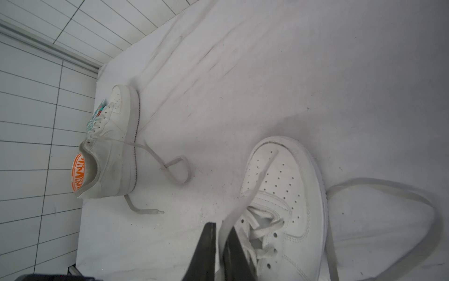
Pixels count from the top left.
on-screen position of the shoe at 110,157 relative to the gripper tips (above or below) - Above.
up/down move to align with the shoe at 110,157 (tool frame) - Down by 10.8 centimeters.
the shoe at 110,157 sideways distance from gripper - Left by 25.4 centimeters.
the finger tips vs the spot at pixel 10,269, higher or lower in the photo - Higher.
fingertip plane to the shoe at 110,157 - 24.7 centimeters.
